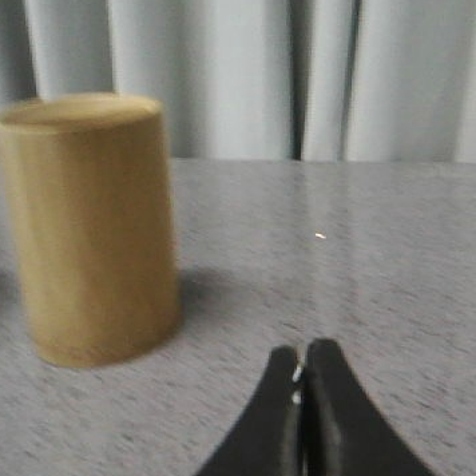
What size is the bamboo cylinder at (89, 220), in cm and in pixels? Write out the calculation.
True size: about 14.5 cm
Edges: (75, 95), (105, 363)
Apparent size = sqrt((105 - 75)^2 + (363 - 95)^2) = 270 px
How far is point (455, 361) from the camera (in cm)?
34.0
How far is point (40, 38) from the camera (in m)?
0.69
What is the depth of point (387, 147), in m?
0.68
